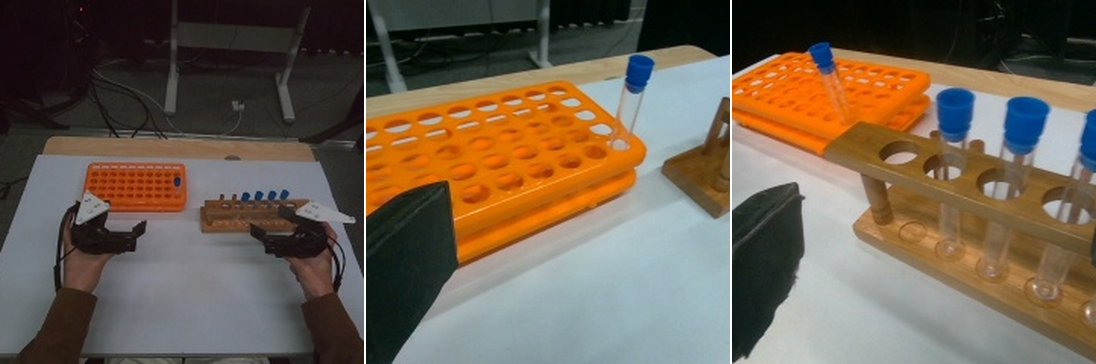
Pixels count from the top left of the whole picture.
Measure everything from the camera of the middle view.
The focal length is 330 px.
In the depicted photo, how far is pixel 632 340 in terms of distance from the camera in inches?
7.42

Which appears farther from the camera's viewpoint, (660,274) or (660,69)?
(660,69)

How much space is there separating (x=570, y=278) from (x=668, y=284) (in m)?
0.067

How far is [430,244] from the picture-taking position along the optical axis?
0.079 m

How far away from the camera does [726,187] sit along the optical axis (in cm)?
25.7

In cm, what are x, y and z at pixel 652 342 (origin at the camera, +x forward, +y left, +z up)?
(18.8, -6.1, -9.5)

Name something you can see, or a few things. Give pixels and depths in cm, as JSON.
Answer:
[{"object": "orange rack", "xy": [452, 165], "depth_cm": 22.2}]

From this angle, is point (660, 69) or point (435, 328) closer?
point (435, 328)

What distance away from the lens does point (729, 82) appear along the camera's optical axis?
45.3 cm

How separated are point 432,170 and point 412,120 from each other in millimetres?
62

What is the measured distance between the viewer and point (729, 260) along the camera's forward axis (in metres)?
0.230

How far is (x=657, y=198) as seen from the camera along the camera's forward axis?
27.5cm

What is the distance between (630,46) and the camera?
2.216 metres

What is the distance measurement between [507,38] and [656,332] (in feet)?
7.280

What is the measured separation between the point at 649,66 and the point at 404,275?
6.99 inches

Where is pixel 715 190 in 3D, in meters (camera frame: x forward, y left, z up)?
(0.262, -0.140, -0.007)

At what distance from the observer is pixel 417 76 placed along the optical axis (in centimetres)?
171.2

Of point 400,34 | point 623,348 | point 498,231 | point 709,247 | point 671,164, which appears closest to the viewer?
point 623,348
